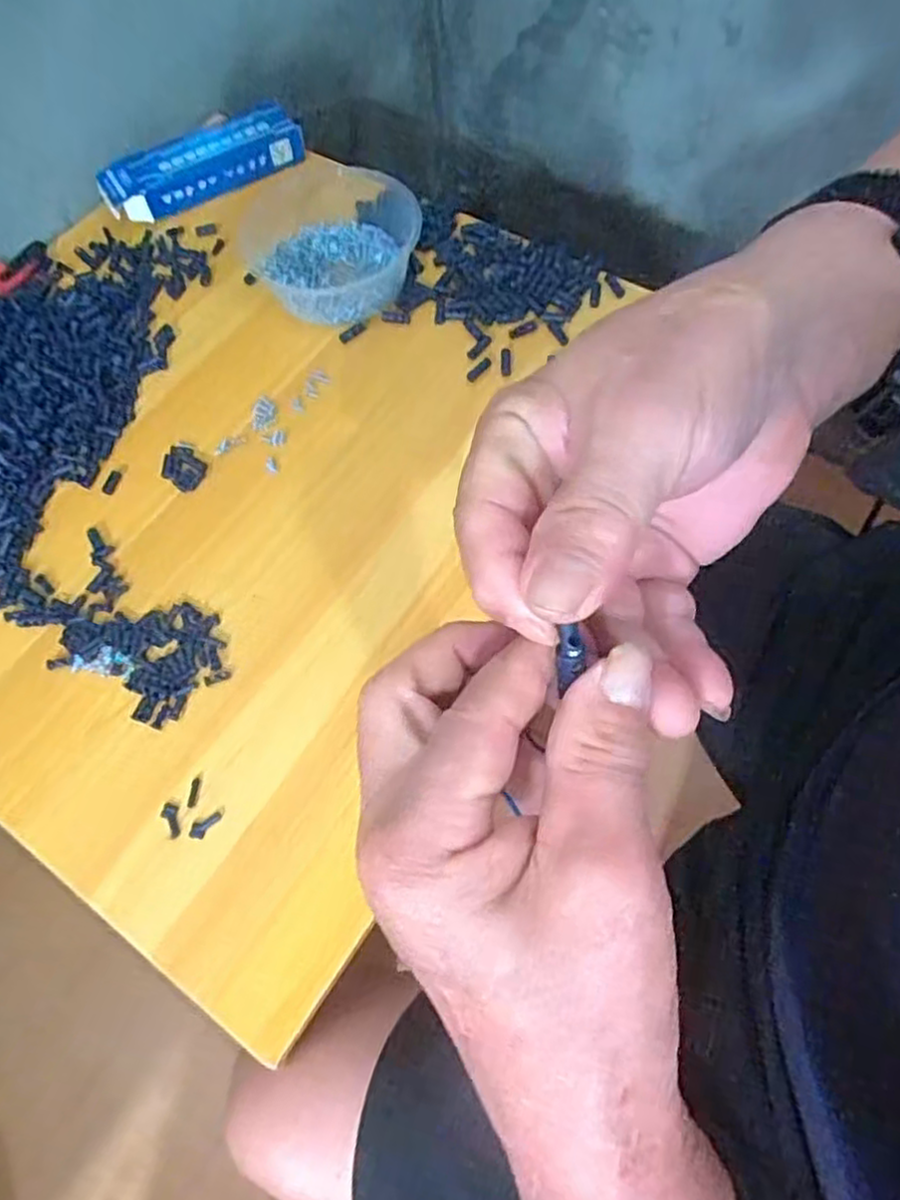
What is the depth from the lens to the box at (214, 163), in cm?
63.6
